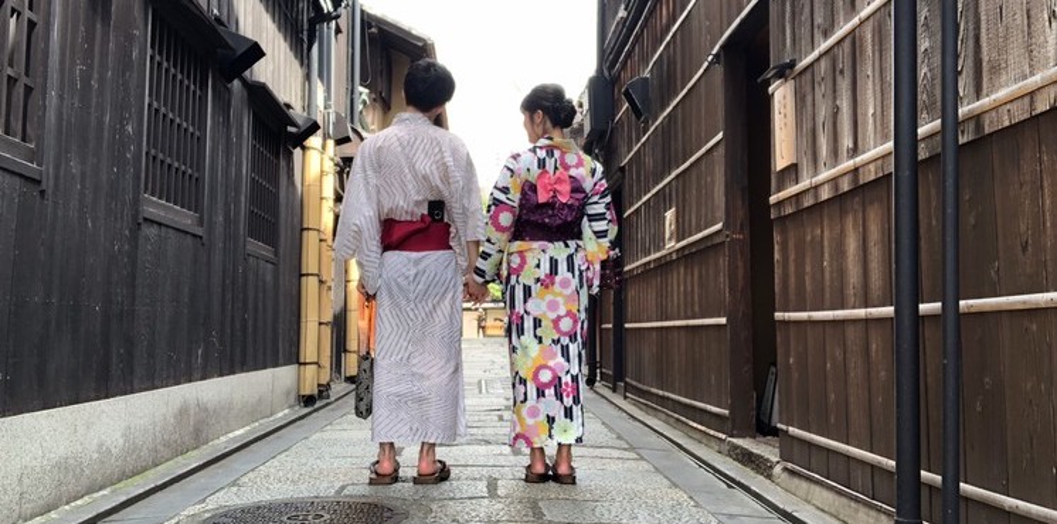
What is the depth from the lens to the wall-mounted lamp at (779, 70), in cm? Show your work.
Edge pixels: (757, 80), (796, 64)
True span across the line of sight ≈ 22.3 cm
Span in the image = √((796 − 757)² + (80 − 64)²) = 42 px
Focal length ≈ 950 px
Distance from the camera = focal length × true span / span in the image = 950 × 22.3 / 42 = 504.4 cm
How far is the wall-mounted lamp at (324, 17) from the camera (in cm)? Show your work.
Edge pixels: (309, 17), (341, 17)
True span across the line of sight ≈ 38.6 cm
Span in the image = 341 − 309 = 32 px
Distance from the camera = focal length × true span / span in the image = 950 × 38.6 / 32 = 1145.9 cm
